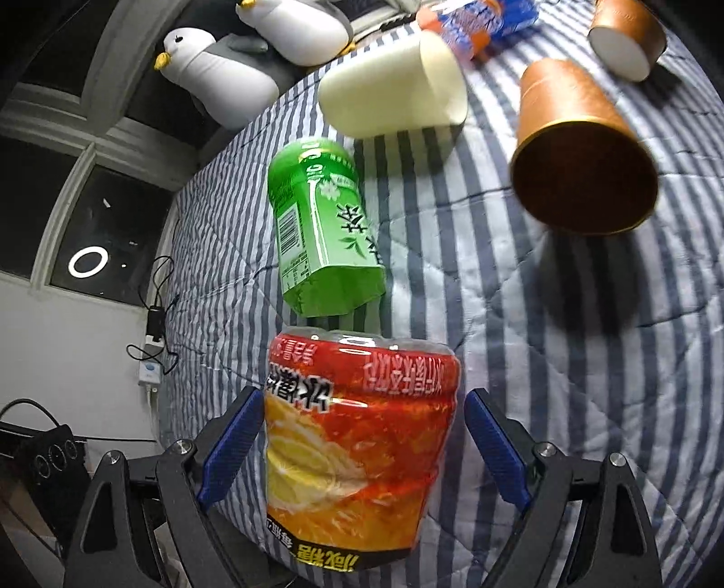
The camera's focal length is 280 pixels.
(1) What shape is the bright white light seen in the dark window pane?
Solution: It is shaped like a ring.
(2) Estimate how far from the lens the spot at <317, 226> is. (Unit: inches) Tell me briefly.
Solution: Approximately 5.6 inches.
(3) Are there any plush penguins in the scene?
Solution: Yes, there are two.
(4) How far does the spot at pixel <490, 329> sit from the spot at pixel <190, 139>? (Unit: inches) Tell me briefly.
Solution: Looks like 34.9 inches.
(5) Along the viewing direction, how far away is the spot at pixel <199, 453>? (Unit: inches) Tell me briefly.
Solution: Maybe 2.6 inches.
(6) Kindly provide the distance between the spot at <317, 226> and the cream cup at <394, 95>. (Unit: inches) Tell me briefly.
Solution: That's roughly 4.1 inches.
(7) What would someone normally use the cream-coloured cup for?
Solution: Holding a drink.
